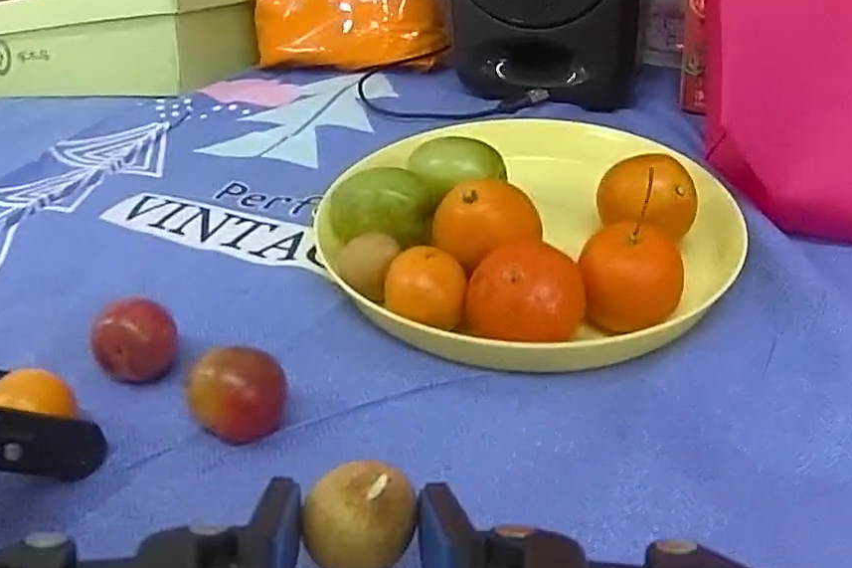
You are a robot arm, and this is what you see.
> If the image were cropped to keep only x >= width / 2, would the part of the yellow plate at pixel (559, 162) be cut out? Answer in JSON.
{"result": "no"}
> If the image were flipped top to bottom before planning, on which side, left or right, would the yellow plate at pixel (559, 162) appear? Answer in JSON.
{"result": "right"}
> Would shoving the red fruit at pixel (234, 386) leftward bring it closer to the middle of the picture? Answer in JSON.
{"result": "no"}
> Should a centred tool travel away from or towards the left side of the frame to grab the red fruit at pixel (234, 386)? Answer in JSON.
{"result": "towards"}
